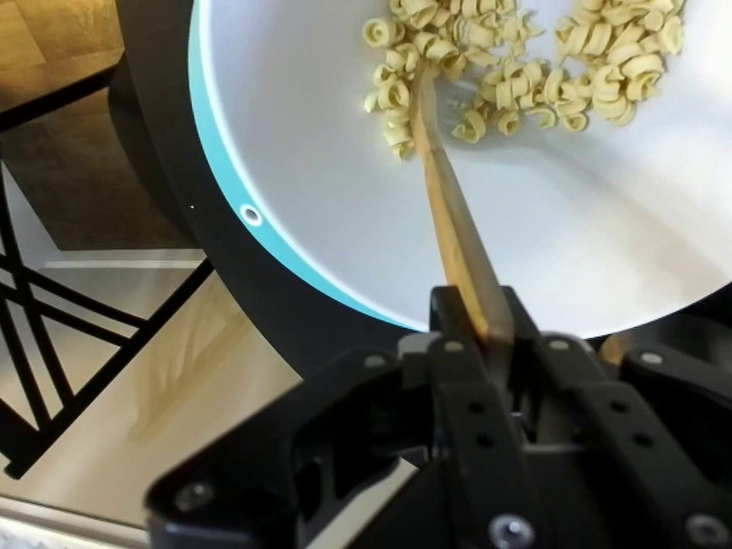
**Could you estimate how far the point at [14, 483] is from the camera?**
It's about 110.5 centimeters away.

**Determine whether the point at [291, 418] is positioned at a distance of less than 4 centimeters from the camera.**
No.

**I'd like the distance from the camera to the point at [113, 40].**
I'd say 142.9 centimeters.

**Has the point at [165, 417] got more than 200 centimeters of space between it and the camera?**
No.

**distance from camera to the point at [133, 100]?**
Maybe 89.3 centimeters.

